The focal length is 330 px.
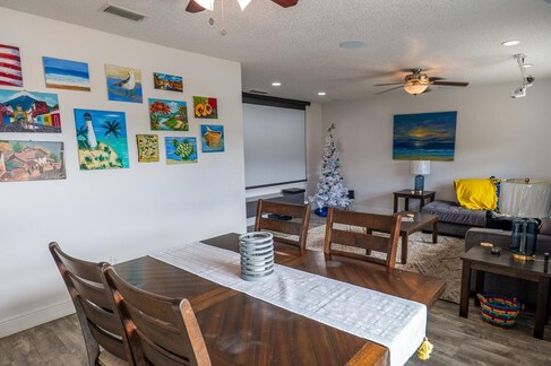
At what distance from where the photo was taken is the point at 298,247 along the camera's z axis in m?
2.08

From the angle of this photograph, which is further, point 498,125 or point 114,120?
point 498,125

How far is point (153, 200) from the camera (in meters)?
3.39

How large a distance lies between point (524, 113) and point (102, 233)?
6.07m

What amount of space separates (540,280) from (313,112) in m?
5.88

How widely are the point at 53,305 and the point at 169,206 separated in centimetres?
128

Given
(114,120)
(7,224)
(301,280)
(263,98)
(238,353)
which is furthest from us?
(263,98)

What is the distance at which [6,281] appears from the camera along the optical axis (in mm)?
2657

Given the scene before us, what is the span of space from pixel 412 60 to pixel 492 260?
2386 mm

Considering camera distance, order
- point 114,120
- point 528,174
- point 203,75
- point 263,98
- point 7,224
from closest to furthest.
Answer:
point 7,224 < point 114,120 < point 203,75 < point 528,174 < point 263,98

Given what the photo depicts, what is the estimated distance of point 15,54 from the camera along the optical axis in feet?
8.58

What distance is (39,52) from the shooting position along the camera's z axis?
107 inches

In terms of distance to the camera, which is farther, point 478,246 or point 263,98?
point 263,98

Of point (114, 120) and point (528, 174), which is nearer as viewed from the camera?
point (114, 120)

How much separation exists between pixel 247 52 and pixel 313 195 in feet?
14.2

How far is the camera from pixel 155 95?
3355 millimetres

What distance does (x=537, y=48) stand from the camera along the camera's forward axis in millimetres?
3198

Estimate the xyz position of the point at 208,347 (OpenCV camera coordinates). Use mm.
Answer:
(-217, 545, 1075)

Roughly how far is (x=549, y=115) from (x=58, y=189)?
21.0 feet

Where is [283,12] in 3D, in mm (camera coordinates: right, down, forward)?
(70, -1255, 2481)

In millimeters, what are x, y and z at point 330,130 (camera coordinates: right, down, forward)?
(1253, -1155, 7224)

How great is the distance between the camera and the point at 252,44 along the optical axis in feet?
10.6

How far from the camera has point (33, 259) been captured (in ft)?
9.06
